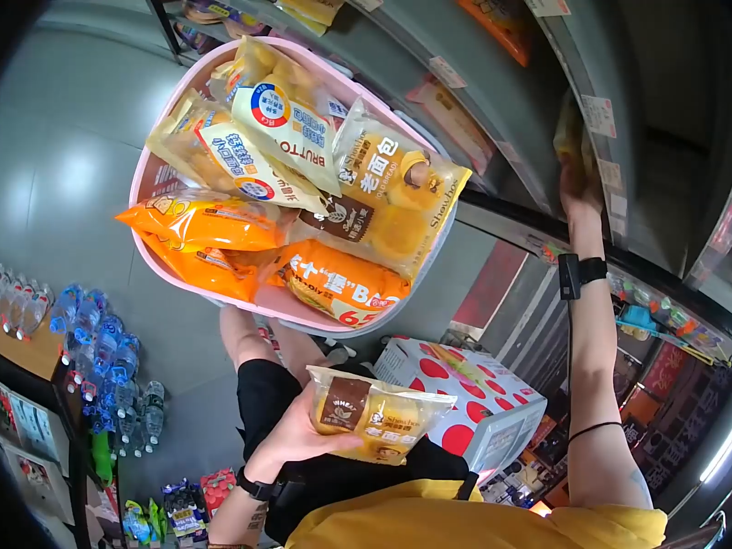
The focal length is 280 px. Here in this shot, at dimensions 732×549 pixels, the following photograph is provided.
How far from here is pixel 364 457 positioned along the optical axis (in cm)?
33.6

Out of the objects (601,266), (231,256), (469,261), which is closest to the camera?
(231,256)

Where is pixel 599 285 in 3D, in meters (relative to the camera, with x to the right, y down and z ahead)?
(0.358, 0.019, 0.324)

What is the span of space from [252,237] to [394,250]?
18.0cm

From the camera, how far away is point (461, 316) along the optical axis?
259.8cm

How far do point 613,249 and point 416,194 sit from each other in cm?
48.1

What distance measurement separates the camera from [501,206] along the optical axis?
0.716 metres

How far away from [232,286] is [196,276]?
4.3cm

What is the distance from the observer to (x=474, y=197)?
75.6 cm

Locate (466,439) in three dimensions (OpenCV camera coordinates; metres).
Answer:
(0.393, 0.673, 0.946)

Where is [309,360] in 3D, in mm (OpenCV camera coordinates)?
(-162, 244, 772)

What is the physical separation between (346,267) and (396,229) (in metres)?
0.074

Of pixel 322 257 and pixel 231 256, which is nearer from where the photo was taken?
pixel 231 256

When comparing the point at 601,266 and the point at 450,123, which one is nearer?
the point at 601,266

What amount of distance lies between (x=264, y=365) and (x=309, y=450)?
0.961ft

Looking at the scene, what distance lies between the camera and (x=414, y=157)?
288mm

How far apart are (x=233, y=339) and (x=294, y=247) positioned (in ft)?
1.310

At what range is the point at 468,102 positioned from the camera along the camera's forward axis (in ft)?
0.999

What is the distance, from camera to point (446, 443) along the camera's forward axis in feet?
3.275

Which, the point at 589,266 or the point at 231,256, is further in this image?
the point at 589,266

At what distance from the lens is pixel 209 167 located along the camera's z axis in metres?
0.245

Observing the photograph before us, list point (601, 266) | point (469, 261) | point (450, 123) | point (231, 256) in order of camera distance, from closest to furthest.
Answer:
point (231, 256), point (601, 266), point (450, 123), point (469, 261)

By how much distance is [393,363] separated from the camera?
1.373 meters
